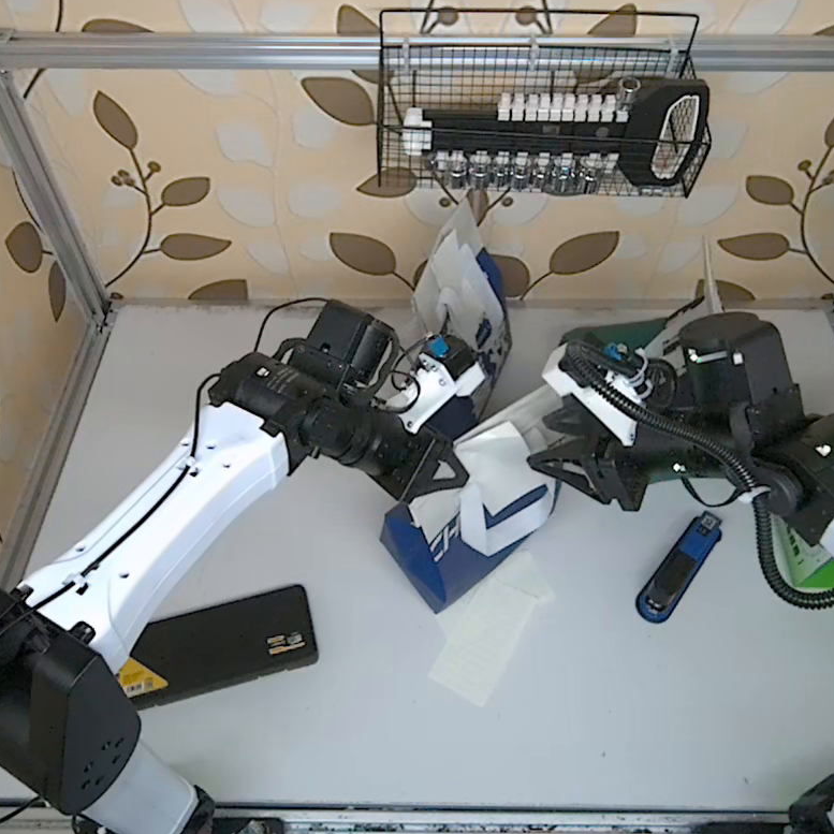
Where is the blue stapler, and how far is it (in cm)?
(670, 582), 93.9 cm
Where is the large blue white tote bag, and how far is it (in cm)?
(459, 276), 100.8 cm
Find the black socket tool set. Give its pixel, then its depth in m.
(645, 130), 0.853 m
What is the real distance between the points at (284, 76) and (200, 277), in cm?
38.1
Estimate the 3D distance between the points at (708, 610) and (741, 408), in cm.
45.7
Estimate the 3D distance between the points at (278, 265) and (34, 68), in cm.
40.4
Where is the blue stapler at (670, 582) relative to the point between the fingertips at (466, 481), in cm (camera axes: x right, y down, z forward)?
25.2, 14.2, 17.5
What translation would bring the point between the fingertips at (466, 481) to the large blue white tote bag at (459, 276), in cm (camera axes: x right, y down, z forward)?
0.5, -23.2, 24.3
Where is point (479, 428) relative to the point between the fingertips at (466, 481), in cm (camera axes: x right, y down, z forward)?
1.1, -5.2, -1.6
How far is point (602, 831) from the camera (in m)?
0.783
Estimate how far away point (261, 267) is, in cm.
121.1
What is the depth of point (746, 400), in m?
0.561
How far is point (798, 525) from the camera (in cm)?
53.6
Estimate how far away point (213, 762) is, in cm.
86.6
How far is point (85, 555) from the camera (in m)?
0.465
